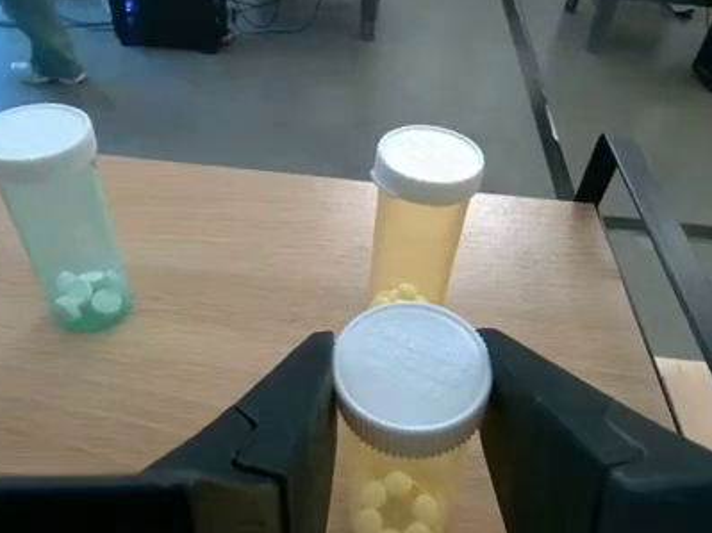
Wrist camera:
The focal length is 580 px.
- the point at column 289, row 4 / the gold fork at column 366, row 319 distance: Not in the image
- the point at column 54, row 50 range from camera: 2.28 m
